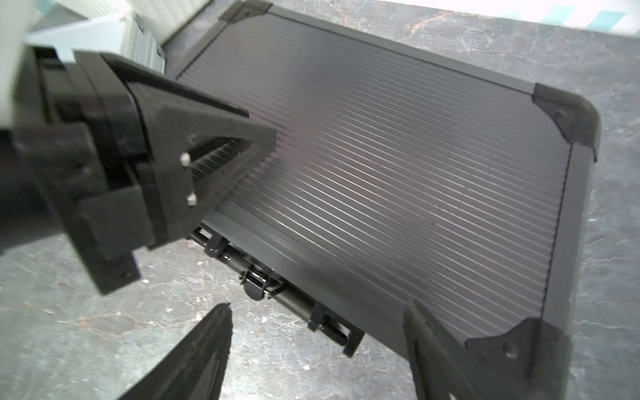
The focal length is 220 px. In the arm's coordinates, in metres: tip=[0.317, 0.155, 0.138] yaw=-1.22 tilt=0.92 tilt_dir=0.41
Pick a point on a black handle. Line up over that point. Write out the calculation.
Black handle: at (277, 290)
Spot straight below the gripper: (323, 317)
Offset right in the picture ≈ -0.031 m
Offset up in the picture ≈ 0.016 m
Picture right, in the arm's axes = (cos(yaw), sin(yaw)) = (cos(-1.22), sin(-1.22)) = (0.344, -0.939)
Picture up, in the arm's axes = (-sin(yaw), cos(yaw)) = (0.939, 0.344)
Move = offset right * picture right + offset up * picture up = -0.031 * (0.344, -0.939) + 0.016 * (0.939, 0.344) = (0.004, 0.035) m
Goal = tip + move = (0.317, 0.155) + (0.004, 0.035) = (0.321, 0.190) m
Distance to move = sqrt(0.004^2 + 0.035^2) = 0.035 m
Already lined up (within 0.02 m)? 0.035 >= 0.02, so no
